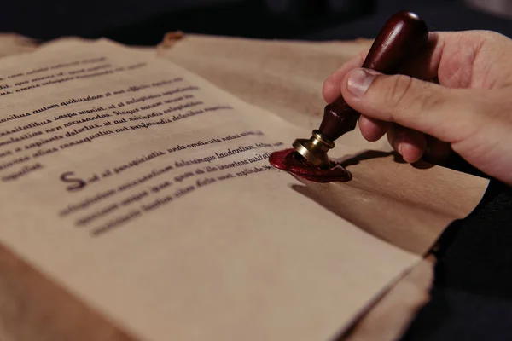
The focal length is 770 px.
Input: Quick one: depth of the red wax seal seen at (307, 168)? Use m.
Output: around 0.370m
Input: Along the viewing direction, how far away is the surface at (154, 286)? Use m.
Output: around 0.288m
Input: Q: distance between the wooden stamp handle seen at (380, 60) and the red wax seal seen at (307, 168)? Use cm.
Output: around 6.1cm
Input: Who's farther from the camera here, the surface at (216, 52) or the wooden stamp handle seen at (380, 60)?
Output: the surface at (216, 52)
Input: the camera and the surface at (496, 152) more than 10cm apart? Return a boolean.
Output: true
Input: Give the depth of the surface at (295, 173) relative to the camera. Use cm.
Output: around 36.8cm
